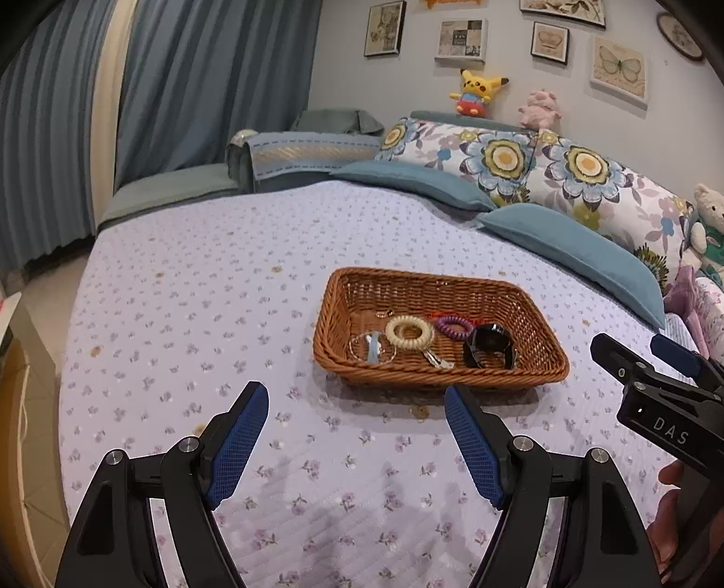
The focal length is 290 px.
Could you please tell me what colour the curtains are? Blue-grey
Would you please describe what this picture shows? A wicker basket of small accessories sits on a bed with a floral cover, with pillows, plush toys and framed pictures behind it and black gripper jaws in the foreground.
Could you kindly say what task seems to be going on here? Apparently picking up or sorting small accessories
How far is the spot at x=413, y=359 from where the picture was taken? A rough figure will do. about 33 cm
